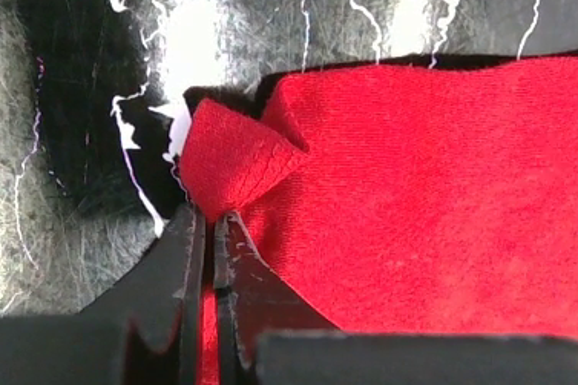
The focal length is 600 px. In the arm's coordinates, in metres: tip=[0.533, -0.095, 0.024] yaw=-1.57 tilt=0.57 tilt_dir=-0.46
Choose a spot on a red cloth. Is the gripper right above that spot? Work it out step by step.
Red cloth: pixel (526, 197)
Where the gripper would land: (206, 209)
Error right in the image ≈ 0.099 m
Error up in the image ≈ -0.007 m
Image right, in the arm's axes = (cos(yaw), sin(yaw)) = (cos(-1.57), sin(-1.57)) = (0.001, -1.000)
Image up, in the arm's axes = (-sin(yaw), cos(yaw)) = (1.000, 0.001)
Move = error right · image right + error up · image up = 0.099 · (0.001, -1.000) + (-0.007) · (1.000, 0.001) = (-0.007, -0.099) m
Target = tip + move = (0.533, -0.095) + (-0.007, -0.099) = (0.526, -0.194) m
Distance to move = √((-0.007)² + (-0.099)²) = 0.099 m
Lined up (within 0.02 m)? 0.099 ≥ 0.02, so no
